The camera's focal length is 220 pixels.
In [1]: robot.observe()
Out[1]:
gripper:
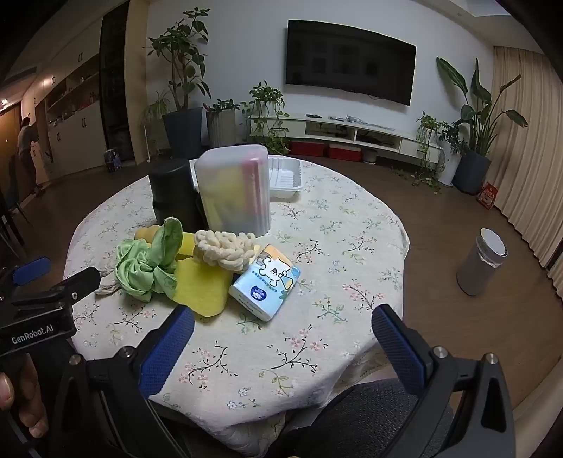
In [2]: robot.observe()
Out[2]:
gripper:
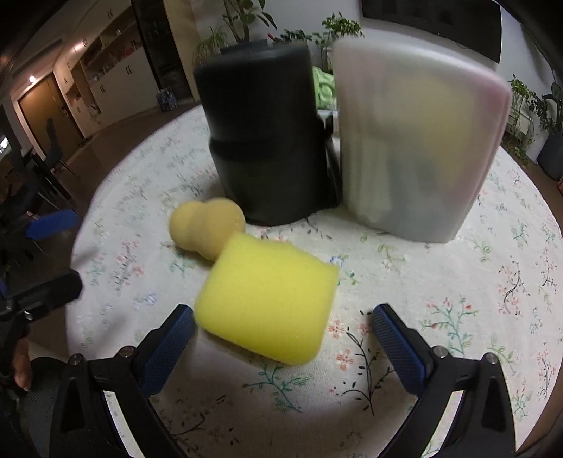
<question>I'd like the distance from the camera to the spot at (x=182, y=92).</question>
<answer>1776 millimetres</answer>
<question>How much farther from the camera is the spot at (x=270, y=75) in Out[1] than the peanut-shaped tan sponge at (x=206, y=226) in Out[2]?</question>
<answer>1534 millimetres</answer>
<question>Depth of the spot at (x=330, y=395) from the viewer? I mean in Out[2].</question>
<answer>91 millimetres</answer>
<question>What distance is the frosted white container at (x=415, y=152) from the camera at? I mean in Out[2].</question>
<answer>86 millimetres</answer>
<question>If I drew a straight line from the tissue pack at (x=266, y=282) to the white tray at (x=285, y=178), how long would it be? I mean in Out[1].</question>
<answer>346 millimetres</answer>
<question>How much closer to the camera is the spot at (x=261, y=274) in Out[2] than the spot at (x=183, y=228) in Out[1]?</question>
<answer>218 millimetres</answer>
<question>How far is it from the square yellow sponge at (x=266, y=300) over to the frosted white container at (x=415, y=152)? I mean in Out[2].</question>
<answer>103 millimetres</answer>
